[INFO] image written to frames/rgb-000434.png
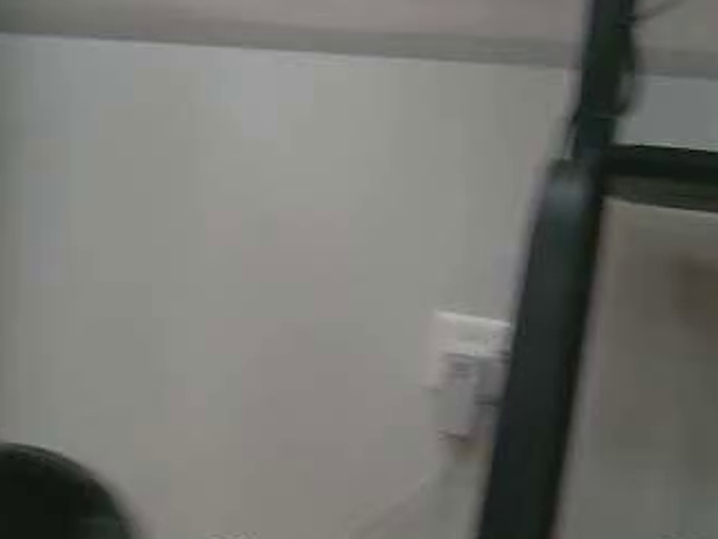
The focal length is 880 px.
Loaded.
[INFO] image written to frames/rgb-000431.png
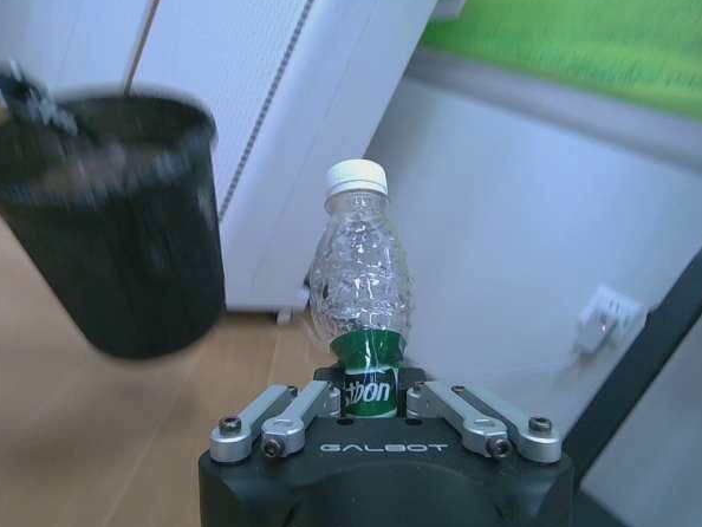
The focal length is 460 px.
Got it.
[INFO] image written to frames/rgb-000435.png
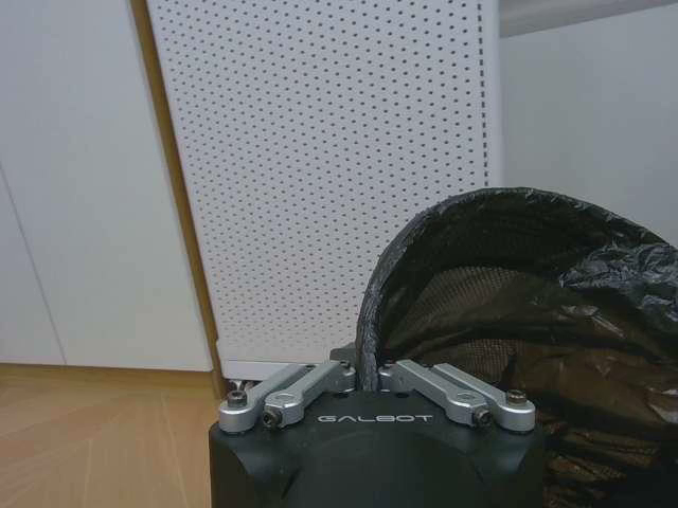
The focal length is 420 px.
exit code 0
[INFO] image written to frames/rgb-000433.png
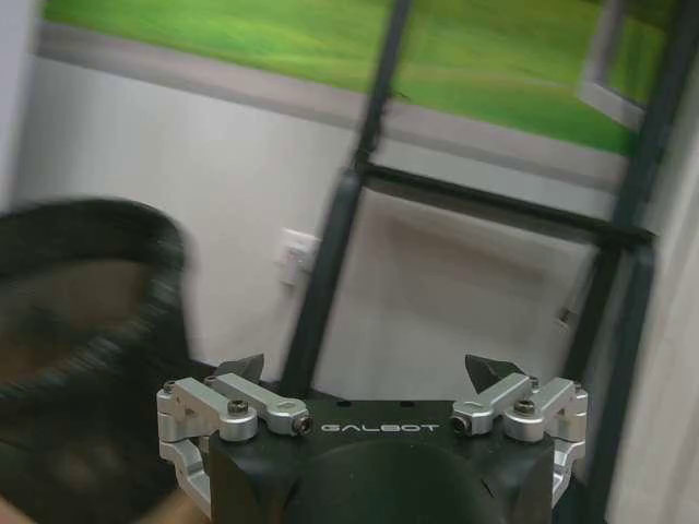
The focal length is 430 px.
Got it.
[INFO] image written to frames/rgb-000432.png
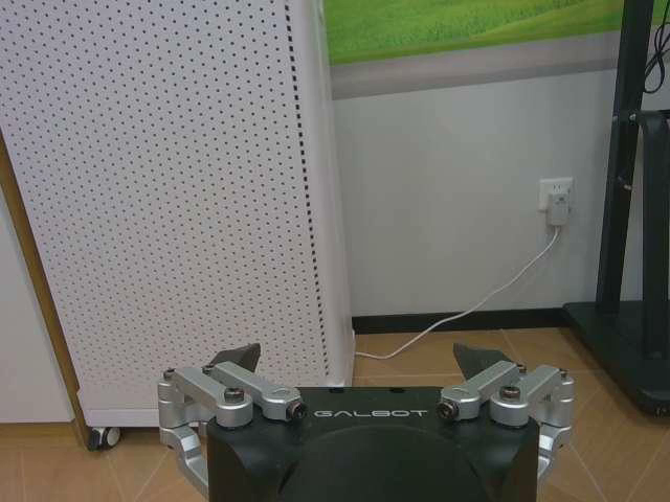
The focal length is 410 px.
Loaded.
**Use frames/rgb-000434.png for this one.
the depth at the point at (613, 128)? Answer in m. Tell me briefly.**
Somewhere near 0.743 m.

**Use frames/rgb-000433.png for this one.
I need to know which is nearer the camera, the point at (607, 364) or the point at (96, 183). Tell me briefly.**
The point at (607, 364), it seems.

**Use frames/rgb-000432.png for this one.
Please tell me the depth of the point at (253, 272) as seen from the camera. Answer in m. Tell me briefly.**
The depth is 0.729 m.

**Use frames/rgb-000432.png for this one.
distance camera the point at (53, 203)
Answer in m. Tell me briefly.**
Approximately 0.733 m.

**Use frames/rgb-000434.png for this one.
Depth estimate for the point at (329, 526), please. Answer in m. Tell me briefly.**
About 0.969 m.

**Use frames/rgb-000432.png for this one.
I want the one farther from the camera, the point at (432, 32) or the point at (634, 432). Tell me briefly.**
The point at (432, 32), it's more distant.

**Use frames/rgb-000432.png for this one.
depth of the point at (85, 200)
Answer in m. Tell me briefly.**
The point at (85, 200) sits about 0.725 m away.

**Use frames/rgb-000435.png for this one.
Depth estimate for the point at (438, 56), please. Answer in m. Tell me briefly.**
Somewhere near 0.591 m.

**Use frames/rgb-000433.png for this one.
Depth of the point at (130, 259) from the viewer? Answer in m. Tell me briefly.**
Maybe 0.441 m.

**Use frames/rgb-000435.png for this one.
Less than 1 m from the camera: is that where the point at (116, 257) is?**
Yes.

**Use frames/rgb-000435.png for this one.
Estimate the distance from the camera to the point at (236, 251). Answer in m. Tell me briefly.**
0.782 m.

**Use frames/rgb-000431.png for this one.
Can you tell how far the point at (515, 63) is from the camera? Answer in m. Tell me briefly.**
1.073 m or so.

